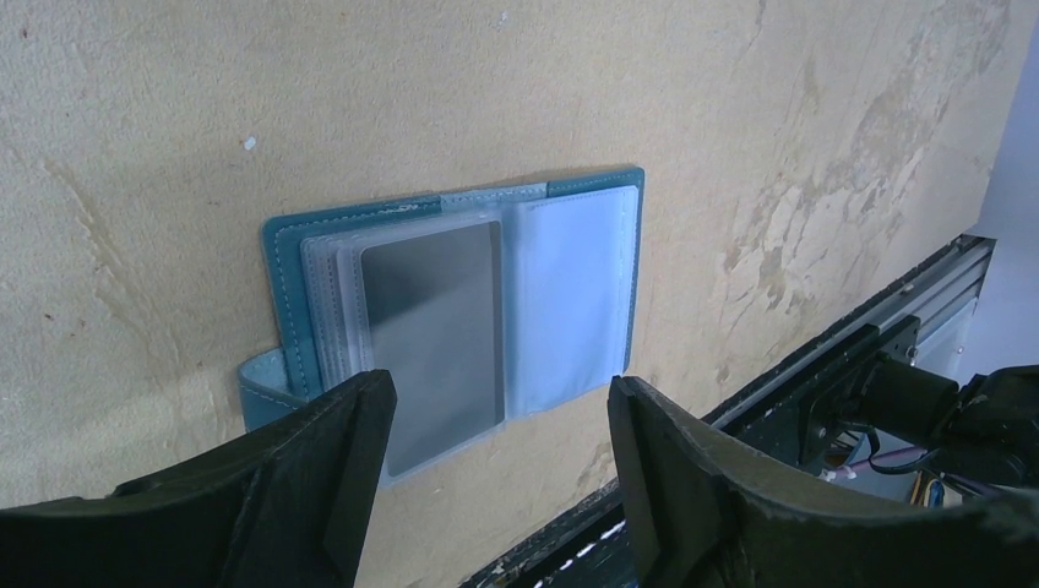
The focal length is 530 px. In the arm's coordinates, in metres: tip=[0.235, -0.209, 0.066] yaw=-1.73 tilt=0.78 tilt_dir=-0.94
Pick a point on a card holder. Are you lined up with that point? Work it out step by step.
Card holder: at (463, 290)
Where the gripper would land if lowered vertically: (432, 335)
Error right in the image ≈ 0.014 m
Error up in the image ≈ 0.013 m
Image right, in the arm's axes = (cos(yaw), sin(yaw)) = (cos(-1.73), sin(-1.73)) = (-0.159, -0.987)
Image up, in the arm's axes = (-sin(yaw), cos(yaw)) = (0.987, -0.159)
Move = error right × image right + error up × image up = 0.014 × (-0.159, -0.987) + 0.013 × (0.987, -0.159) = (0.011, -0.016) m
Goal = tip + move = (0.235, -0.209) + (0.011, -0.016) = (0.246, -0.225) m
Length of the move = √(0.011² + (-0.016)²) = 0.019 m
Lined up (within 0.02 m)? 0.019 < 0.02, so yes
